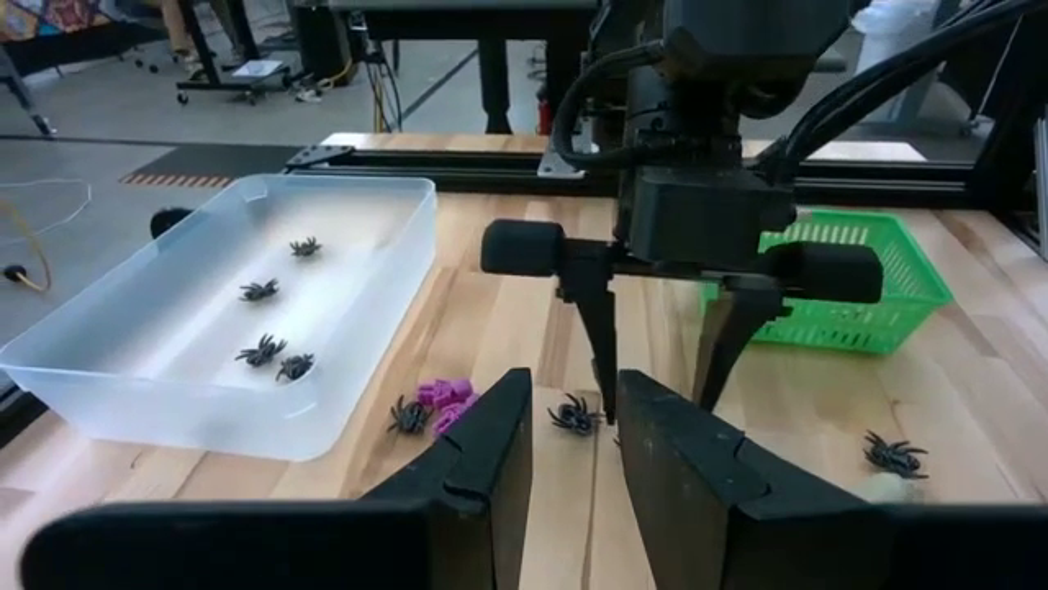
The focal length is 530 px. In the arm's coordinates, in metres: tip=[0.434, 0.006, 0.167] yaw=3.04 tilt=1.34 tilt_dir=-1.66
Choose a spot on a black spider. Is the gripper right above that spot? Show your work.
Black spider: at (893, 458)
Going straight down, the gripper lands: below the picture
Gap right in the picture ≈ 0.185 m
Gap up in the picture ≈ 0.111 m
Picture right, in the arm's axes = (cos(yaw), sin(yaw)) = (cos(3.04), sin(3.04)) = (-0.995, 0.101)
Picture up, in the arm's axes = (-sin(yaw), cos(yaw)) = (-0.101, -0.995)
Move = gap right × picture right + gap up × picture up = 0.185 × (-0.995, 0.101) + 0.111 × (-0.101, -0.995) = (-0.195, -0.092) m
New position = tip + move = (0.434, 0.006) + (-0.195, -0.092) = (0.239, -0.086) m
Distance to move = √((-0.195)² + (-0.092)²) = 0.216 m
Lined up (within 0.02 m)? 0.216 ≥ 0.02, so no
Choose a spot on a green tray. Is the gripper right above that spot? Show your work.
Green tray: at (845, 326)
Going straight down, the gripper lands: below the picture
Gap right in the picture ≈ 0.192 m
Gap up in the picture ≈ 0.196 m
Picture right, in the arm's axes = (cos(yaw), sin(yaw)) = (cos(3.04), sin(3.04)) = (-0.995, 0.101)
Picture up, in the arm's axes = (-sin(yaw), cos(yaw)) = (-0.101, -0.995)
Move = gap right × picture right + gap up × picture up = 0.192 × (-0.995, 0.101) + 0.196 × (-0.101, -0.995) = (-0.211, -0.176) m
New position = tip + move = (0.434, 0.006) + (-0.211, -0.176) = (0.223, -0.170) m
Distance to move = √((-0.211)² + (-0.176)²) = 0.275 m
Lined up (within 0.02 m)? 0.275 ≥ 0.02, so no
